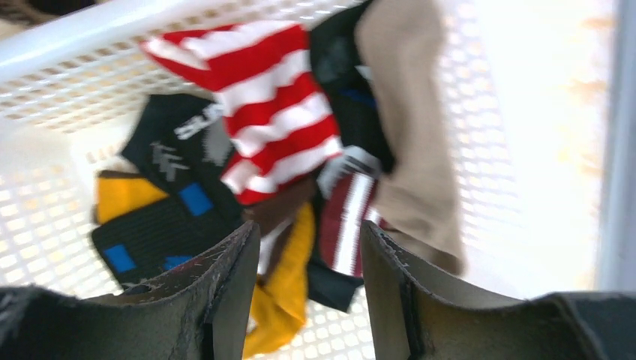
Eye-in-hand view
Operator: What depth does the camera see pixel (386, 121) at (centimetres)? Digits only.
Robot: 19.9
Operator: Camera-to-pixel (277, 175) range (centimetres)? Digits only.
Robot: 20.4
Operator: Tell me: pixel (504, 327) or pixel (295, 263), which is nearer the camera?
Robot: pixel (504, 327)
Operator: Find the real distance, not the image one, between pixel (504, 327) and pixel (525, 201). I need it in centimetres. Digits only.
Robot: 29.5
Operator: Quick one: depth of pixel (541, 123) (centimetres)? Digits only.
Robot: 28.0
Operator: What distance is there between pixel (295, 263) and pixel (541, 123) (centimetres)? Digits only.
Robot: 24.3
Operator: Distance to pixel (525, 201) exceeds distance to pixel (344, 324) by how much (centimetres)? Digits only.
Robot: 3.8
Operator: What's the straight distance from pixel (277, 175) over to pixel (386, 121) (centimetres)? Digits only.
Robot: 7.6
